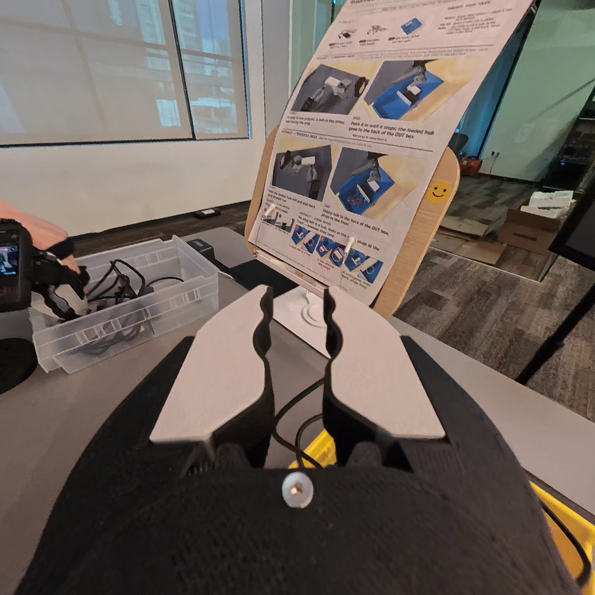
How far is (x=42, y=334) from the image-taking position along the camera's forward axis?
37.4 centimetres

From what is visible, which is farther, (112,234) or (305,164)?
(112,234)

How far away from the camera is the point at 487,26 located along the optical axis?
0.30m

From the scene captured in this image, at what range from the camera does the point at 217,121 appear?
2.99 m

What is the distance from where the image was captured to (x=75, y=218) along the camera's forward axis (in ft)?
7.90

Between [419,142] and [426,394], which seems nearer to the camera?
[426,394]

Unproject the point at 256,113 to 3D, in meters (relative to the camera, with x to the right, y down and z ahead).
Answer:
(-0.464, -2.153, 3.193)

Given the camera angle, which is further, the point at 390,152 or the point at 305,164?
the point at 305,164

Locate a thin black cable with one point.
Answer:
(274,431)

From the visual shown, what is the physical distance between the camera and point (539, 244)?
8.582 ft

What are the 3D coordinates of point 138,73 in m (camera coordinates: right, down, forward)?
(-1.359, -1.934, 2.384)

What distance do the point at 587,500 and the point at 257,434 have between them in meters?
0.48

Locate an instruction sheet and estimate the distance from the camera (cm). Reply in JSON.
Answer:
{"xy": [370, 140], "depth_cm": 35.7}

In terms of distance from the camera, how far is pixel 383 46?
1.224 ft

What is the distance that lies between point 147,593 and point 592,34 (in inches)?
292.56

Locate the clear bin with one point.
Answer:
[128, 326]

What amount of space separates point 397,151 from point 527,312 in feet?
6.93

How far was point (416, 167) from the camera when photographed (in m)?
0.32

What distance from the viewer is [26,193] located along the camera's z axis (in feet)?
7.01

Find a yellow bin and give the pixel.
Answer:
(562, 540)
